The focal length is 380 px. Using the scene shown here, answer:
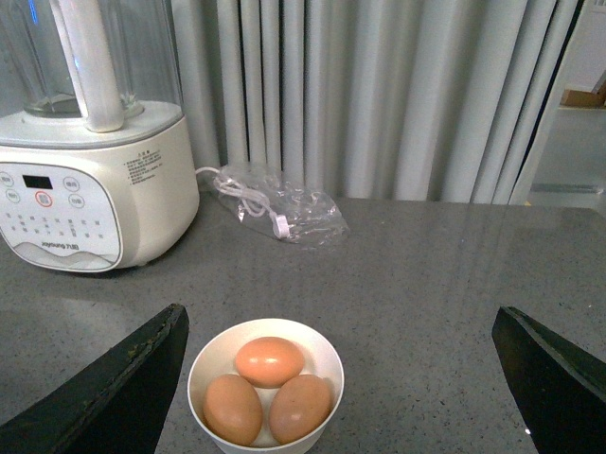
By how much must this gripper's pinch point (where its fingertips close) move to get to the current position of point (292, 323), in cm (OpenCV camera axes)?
(-1.8, 5.8, 23.3)

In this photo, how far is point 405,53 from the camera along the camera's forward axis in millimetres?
571

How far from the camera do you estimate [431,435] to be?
295 millimetres

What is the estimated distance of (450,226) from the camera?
58.7cm

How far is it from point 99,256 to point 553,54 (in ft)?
2.124

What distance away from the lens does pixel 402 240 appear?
549mm

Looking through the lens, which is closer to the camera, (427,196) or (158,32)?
(158,32)

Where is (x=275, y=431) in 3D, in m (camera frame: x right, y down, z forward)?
(-0.021, 0.143, 0.267)

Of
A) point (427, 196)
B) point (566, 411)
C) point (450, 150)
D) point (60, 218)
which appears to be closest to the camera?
point (566, 411)

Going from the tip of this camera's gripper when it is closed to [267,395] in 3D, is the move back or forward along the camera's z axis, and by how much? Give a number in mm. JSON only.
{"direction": "forward", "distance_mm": 202}

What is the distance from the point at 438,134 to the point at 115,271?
0.526 meters

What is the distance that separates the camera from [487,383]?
1.106ft

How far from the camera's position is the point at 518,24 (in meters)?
0.501

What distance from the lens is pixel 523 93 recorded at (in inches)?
21.77

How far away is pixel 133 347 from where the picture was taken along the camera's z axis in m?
0.080

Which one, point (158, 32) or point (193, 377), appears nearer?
point (193, 377)

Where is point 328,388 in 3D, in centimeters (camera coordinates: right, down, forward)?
(1.9, 12.3, 29.4)

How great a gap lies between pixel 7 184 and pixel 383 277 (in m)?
0.430

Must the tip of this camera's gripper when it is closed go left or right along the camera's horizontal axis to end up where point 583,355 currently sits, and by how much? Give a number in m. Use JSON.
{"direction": "right", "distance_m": 0.050}

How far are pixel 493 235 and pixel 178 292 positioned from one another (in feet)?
1.491

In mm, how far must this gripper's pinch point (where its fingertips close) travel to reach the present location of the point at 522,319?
46

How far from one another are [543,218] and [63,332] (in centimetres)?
68.7

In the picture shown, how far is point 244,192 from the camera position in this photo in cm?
59.7

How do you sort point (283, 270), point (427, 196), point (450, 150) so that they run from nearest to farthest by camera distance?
point (283, 270) → point (450, 150) → point (427, 196)

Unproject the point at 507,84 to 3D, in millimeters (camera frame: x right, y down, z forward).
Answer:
(301, -218, 553)

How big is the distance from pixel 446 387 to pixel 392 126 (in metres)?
0.435

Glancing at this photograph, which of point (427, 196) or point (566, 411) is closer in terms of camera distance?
point (566, 411)
